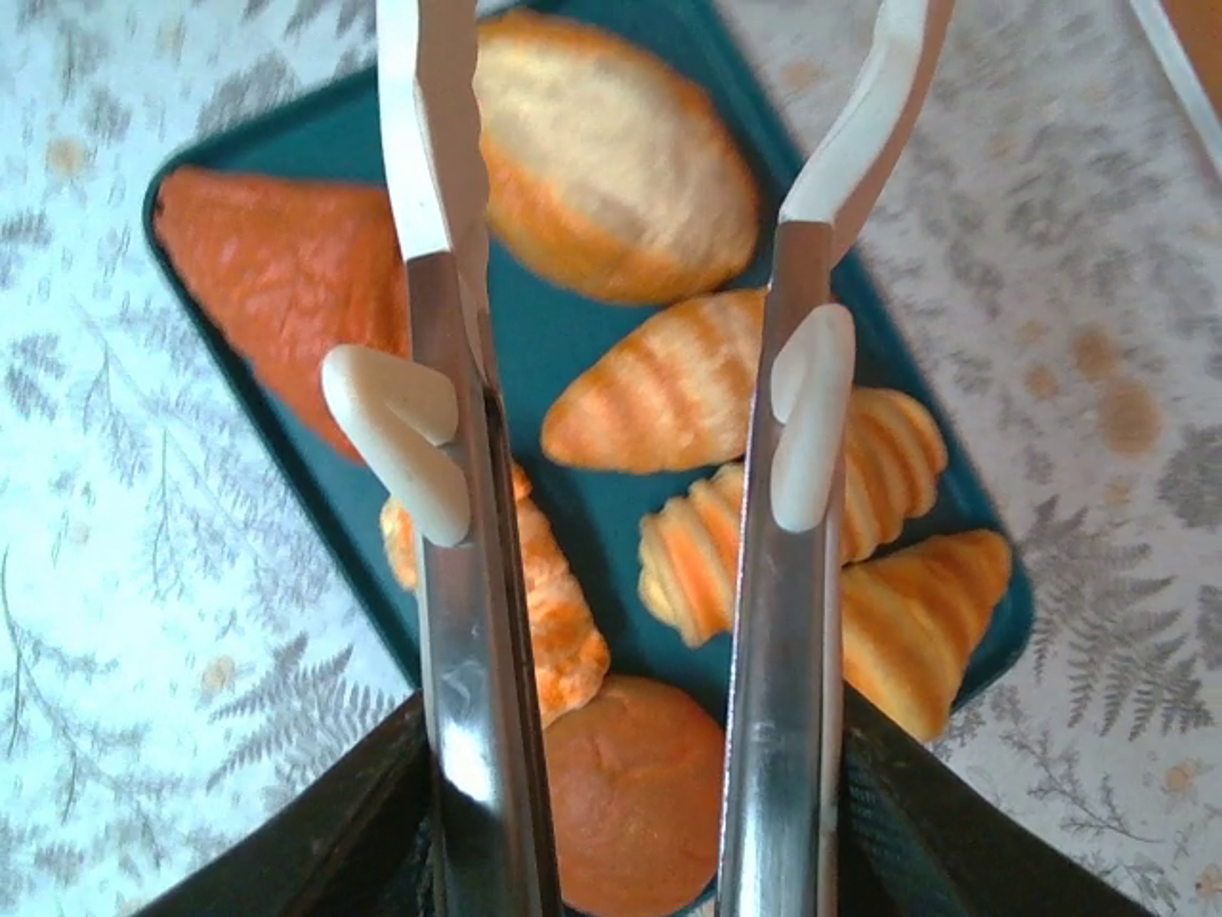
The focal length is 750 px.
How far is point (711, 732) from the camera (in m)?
0.300
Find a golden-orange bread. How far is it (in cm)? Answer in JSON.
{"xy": [663, 402], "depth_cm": 29.3}
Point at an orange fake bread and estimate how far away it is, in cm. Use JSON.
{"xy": [569, 648], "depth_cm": 28.3}
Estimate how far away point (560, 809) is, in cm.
27.7
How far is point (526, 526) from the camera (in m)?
0.279
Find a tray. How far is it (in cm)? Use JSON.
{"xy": [325, 134], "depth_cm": 31.2}
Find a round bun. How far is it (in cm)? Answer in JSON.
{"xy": [634, 759], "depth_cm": 28.1}
